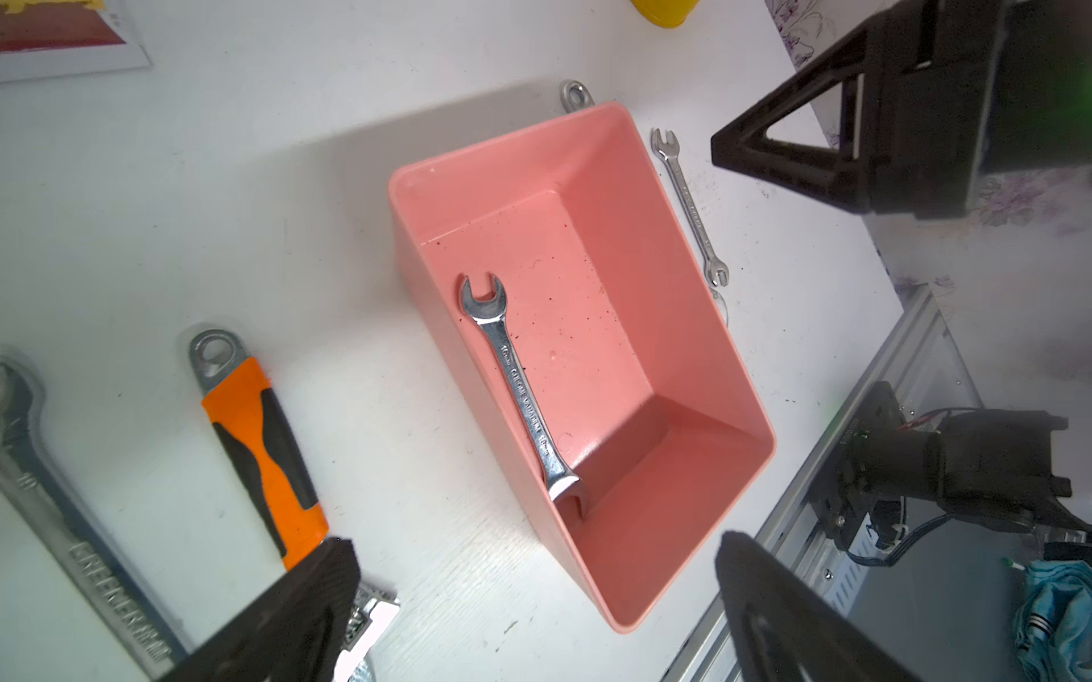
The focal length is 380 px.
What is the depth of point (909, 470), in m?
0.37
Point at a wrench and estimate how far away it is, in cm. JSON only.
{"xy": [487, 311], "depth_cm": 25.8}
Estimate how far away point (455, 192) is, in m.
0.21
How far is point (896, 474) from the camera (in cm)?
37.8
